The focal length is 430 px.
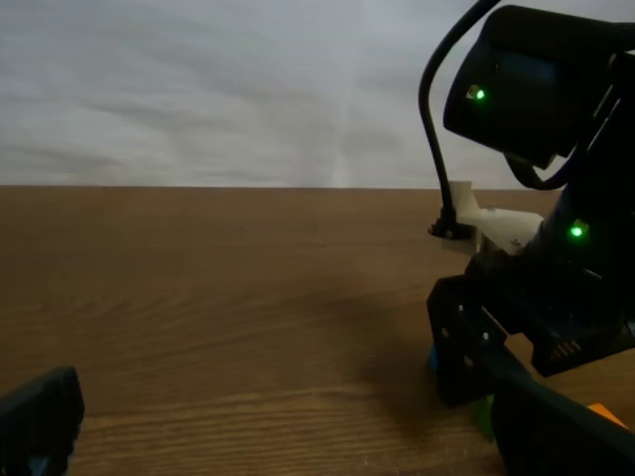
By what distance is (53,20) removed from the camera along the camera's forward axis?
18.67 inches

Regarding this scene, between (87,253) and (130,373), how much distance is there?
0.184 m

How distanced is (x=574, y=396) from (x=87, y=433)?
370mm

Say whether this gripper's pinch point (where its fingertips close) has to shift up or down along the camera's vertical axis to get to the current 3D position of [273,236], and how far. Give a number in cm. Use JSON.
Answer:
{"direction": "up", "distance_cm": 3.8}

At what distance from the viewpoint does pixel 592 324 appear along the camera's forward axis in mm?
230

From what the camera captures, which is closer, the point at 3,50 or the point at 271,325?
the point at 271,325

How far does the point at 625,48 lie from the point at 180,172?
53.0 cm

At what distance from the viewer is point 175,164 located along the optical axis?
0.602 m

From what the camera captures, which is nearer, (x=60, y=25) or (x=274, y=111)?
(x=60, y=25)

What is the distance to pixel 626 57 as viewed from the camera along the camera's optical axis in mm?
202

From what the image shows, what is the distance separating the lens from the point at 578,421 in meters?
0.074

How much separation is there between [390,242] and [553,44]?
1.183 feet

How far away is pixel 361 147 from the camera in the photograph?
67.2 cm

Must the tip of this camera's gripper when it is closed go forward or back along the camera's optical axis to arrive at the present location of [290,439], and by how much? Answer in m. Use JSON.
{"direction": "forward", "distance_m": 0.189}

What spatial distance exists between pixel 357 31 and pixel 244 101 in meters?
0.179

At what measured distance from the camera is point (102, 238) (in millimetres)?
466

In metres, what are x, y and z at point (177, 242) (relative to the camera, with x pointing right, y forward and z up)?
(-0.161, 0.481, -0.005)

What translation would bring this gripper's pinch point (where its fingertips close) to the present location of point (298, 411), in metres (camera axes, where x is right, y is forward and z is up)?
(-0.006, 0.210, -0.089)

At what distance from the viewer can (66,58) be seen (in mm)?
497

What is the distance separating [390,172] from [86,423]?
1.858ft

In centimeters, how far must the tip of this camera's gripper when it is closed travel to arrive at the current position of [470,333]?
18.3

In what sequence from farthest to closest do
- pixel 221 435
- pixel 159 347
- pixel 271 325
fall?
pixel 271 325, pixel 159 347, pixel 221 435

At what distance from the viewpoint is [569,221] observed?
0.769 feet

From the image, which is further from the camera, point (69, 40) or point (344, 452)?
point (69, 40)

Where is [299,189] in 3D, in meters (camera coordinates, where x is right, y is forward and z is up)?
(-0.029, 0.668, 0.075)

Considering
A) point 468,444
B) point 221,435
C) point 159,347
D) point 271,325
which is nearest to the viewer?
point 221,435

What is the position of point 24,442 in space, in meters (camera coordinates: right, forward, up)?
(-0.055, 0.076, -0.039)
